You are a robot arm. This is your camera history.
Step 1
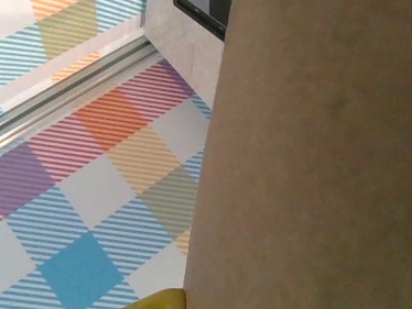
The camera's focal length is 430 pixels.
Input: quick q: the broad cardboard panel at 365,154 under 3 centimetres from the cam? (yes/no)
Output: No.
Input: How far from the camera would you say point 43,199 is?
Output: 63.2 centimetres.
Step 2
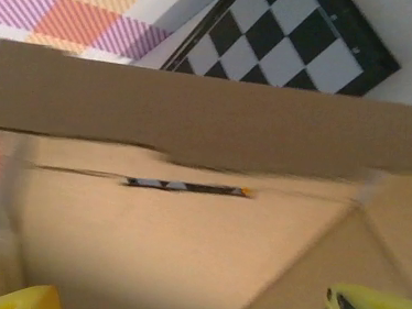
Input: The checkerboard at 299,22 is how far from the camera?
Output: 41.2 centimetres.
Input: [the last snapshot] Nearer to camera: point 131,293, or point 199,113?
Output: Point 199,113.
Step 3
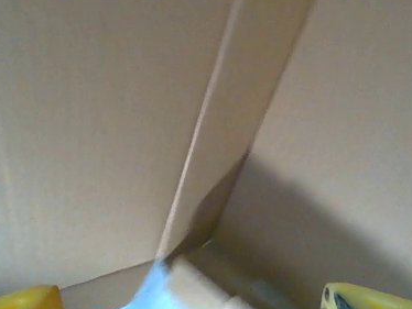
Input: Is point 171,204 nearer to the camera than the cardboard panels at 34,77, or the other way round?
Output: The cardboard panels at 34,77.
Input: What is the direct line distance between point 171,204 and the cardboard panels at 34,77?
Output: 16.0 centimetres.
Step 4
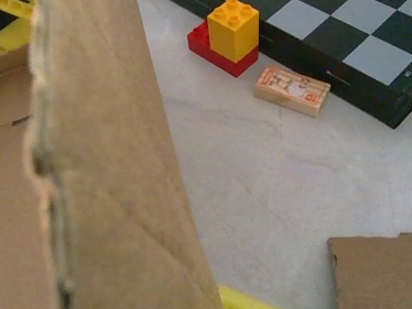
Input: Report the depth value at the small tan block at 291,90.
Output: 37.5 centimetres.
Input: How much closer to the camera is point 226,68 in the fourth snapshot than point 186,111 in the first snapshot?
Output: 32.0 centimetres.
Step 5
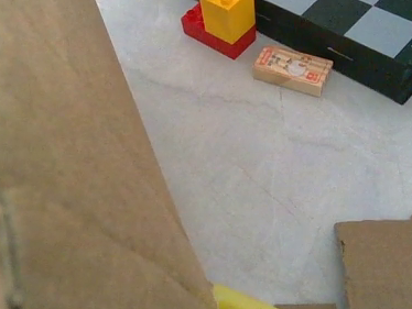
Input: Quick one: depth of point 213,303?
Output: 7.9 centimetres.
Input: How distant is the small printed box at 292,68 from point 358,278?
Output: 17.0 centimetres.
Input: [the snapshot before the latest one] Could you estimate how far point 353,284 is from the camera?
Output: 29.1 centimetres.
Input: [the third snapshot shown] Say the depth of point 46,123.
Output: 20.1 centimetres.
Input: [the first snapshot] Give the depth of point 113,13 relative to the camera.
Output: 62.8 centimetres.
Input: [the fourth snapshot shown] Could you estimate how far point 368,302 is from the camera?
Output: 28.6 centimetres.
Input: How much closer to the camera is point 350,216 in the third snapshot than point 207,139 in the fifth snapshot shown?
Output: 4.8 centimetres.
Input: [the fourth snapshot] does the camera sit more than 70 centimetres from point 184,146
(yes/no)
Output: No.
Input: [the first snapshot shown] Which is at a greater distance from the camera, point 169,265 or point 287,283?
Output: Point 169,265.
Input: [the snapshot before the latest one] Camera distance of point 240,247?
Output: 31.7 centimetres.
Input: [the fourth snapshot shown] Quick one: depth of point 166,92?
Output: 40.5 centimetres.
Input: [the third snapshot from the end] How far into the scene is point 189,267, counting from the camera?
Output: 35.6 centimetres.
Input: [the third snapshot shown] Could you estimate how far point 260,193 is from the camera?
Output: 33.6 centimetres.
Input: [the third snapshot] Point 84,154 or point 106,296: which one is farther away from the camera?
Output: Point 106,296.
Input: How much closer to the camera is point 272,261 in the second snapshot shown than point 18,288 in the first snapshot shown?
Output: 33.5 centimetres.
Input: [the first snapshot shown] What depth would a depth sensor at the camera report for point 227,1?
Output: 41.6 centimetres.
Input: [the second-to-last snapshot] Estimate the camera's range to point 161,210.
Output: 6.8 centimetres.
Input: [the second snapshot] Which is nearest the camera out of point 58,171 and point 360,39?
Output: Point 58,171.
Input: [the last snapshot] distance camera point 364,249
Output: 28.3 centimetres.
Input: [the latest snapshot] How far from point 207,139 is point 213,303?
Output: 27.2 centimetres.
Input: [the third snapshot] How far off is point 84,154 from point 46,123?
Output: 3.5 centimetres.
